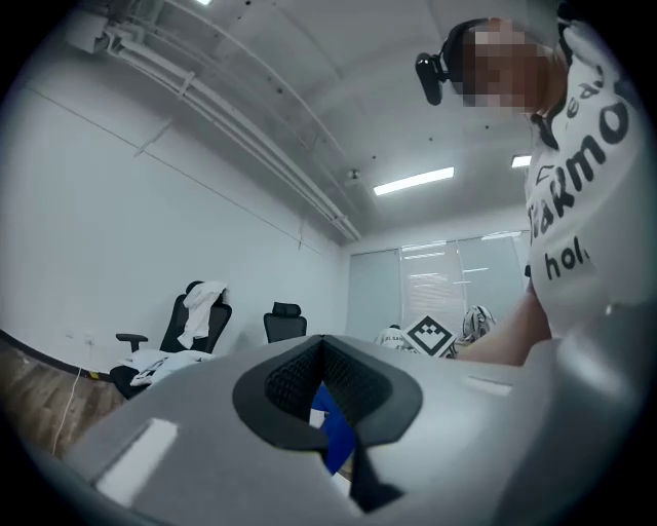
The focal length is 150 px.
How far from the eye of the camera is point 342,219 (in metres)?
2.71

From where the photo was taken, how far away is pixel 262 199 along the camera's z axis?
2.08m

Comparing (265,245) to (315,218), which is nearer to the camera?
(265,245)

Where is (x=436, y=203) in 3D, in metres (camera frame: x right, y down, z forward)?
(2.324, -1.142, 2.629)

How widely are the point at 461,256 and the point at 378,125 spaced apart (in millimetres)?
2553

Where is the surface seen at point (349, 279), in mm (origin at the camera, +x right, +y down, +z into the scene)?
(574, 429, 3253)

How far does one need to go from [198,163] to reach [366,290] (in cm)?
330.4

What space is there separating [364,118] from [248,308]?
3152mm

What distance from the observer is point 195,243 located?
4.309 feet

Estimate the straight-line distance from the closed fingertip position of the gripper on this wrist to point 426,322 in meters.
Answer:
0.19

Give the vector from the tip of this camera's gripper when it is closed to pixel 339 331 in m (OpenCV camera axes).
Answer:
(0.310, 1.315, 2.679)

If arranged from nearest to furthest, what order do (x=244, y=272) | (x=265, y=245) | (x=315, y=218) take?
(x=244, y=272)
(x=265, y=245)
(x=315, y=218)

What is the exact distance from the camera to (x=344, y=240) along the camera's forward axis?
3685 mm

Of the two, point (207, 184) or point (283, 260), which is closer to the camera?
point (207, 184)

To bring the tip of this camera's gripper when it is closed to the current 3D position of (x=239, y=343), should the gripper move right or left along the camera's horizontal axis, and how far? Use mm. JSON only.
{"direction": "left", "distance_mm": 965}

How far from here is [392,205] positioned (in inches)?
126.89

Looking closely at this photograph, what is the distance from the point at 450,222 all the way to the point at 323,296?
278.6 centimetres

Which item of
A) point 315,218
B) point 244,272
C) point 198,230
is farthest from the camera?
point 315,218

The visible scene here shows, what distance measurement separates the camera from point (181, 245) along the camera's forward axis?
3.912 ft

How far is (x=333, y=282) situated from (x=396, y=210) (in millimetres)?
2118

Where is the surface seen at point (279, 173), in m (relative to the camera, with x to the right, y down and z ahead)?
(-0.597, -1.212, 1.952)

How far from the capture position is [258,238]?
195.1 cm

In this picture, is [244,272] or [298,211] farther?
[298,211]

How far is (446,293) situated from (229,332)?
3122 millimetres

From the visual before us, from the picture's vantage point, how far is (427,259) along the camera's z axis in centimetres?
245.7

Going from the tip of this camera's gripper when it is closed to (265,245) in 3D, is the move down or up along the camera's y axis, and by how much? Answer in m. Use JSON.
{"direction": "up", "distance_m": 0.256}

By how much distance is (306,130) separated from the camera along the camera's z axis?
2108 mm
